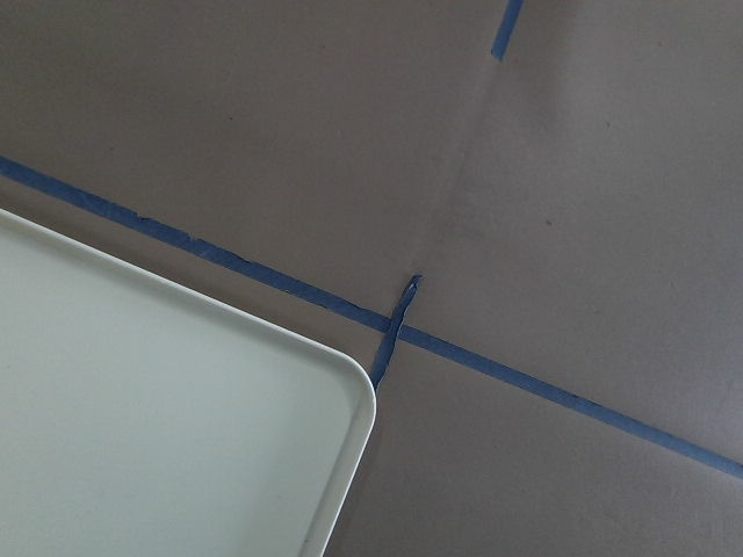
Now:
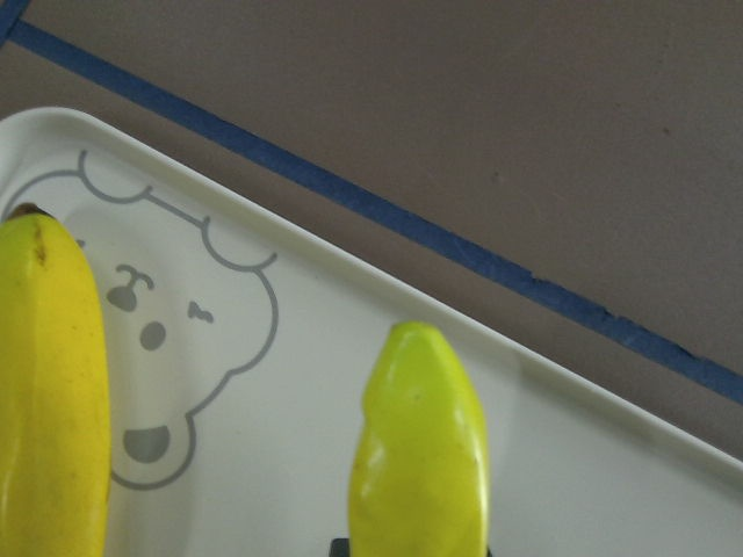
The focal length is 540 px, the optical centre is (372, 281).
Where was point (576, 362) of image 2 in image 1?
[168, 269]
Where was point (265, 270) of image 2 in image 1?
out of view
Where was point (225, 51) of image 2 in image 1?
out of view
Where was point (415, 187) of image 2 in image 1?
[49, 157]
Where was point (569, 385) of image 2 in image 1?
[157, 283]
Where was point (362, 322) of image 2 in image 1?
[11, 251]
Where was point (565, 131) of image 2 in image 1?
[160, 118]
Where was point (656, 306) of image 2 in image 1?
[222, 231]
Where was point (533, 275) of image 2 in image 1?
[137, 214]
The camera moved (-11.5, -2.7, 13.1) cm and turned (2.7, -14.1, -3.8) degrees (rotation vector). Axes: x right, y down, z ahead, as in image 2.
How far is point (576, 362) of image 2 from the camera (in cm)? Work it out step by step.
In image 1: (168, 269)
Lens distortion: small
With the camera's turn undone = (168, 269) rotated by (-2.7, 14.1, 3.8) degrees = (310, 286)
Parallax in x = 310 - 576 = -266 px
Pixels from centre = 310 - 372 = -62 px
Depth = (focal length * move right - pixels from centre * move ahead) / parallax = (540 * (-11.5) - (-62) * 13.1) / (-266) = (-6210 - (-812.2)) / (-266) = -5397.8 / (-266) = 20.3 cm
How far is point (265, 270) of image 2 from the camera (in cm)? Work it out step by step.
In image 1: out of view, so can't triangulate
Depth ≈ 20.4 cm
